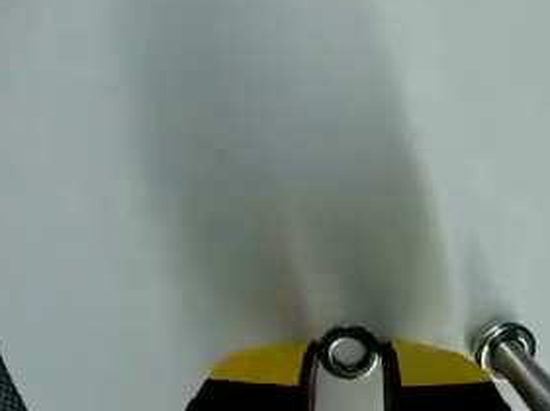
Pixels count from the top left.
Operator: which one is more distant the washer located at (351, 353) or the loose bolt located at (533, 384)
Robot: The washer, by depth.
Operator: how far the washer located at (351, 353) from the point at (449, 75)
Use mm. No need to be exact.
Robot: I get 93 millimeters.
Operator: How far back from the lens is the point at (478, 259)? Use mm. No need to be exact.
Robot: Roughly 117 millimeters from the viewpoint.
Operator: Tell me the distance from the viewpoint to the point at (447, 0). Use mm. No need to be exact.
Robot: Roughly 111 millimeters from the viewpoint.
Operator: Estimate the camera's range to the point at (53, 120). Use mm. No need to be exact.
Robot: The camera is 137 millimeters from the point at (53, 120).
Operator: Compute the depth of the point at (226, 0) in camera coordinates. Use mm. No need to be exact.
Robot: The camera is 123 millimeters from the point at (226, 0).
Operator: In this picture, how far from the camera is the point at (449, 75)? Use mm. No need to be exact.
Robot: The depth is 114 millimeters.
